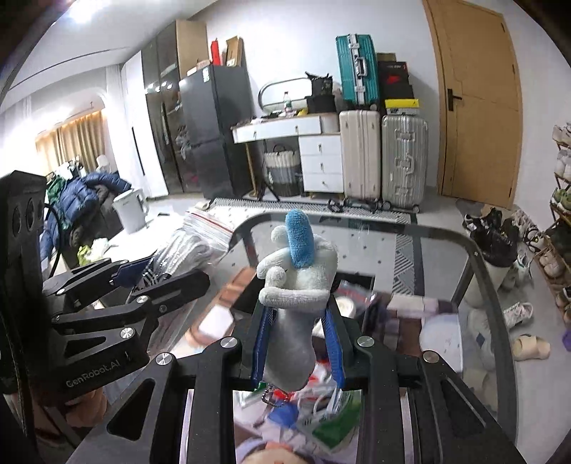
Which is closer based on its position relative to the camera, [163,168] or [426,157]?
[426,157]

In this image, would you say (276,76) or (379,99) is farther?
(276,76)

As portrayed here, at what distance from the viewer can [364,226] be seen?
0.593 metres

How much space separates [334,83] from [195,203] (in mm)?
1897

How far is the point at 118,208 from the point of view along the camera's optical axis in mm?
896

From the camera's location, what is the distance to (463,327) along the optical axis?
26.1cm

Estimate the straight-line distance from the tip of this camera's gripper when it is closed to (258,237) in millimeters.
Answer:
500

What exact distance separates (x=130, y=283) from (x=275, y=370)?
0.398 ft

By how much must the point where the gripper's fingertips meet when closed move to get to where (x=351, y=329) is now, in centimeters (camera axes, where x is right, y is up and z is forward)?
(2.4, -0.1, -3.8)

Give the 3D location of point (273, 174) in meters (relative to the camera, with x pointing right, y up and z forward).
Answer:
(-0.210, 0.681, 1.967)

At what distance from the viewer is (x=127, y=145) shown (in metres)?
2.293

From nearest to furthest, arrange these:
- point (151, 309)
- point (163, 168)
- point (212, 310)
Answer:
point (151, 309) → point (212, 310) → point (163, 168)

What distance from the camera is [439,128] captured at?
1.422 metres

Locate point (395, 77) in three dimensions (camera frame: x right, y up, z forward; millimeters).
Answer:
(733, 1244, 1119)

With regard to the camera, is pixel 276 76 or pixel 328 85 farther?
pixel 276 76

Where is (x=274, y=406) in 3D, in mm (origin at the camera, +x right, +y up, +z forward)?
(-27, -197, 219)

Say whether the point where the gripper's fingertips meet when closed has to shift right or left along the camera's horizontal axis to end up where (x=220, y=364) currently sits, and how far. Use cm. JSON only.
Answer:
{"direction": "left", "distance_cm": 2.8}

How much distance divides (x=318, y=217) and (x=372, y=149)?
107.2 centimetres

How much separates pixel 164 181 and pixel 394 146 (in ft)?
9.222

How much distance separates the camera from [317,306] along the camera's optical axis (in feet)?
0.340

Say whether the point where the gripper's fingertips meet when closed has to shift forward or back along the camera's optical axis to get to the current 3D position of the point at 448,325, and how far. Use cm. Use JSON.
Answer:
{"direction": "forward", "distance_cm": 14.5}

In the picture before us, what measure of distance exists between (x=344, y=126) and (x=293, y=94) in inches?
29.59

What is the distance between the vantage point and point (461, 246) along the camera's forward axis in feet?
1.464

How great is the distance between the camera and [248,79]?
1.802 m

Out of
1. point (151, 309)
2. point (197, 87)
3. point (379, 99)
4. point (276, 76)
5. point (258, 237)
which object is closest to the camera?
point (151, 309)

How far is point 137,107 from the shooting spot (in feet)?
6.337

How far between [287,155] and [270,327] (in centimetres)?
185.3
